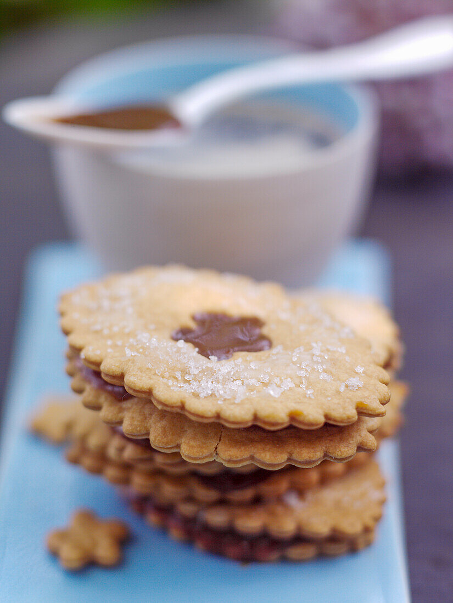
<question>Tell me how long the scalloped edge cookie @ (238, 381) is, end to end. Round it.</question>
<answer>approximately 7 cm</answer>
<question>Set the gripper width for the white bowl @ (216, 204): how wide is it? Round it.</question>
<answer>approximately 8 cm</answer>
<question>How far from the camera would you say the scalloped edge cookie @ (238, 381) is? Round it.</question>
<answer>approximately 21 cm</answer>
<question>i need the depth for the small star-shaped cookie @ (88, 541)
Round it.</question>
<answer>approximately 23 cm</answer>
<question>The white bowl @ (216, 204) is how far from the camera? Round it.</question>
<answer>approximately 28 cm</answer>
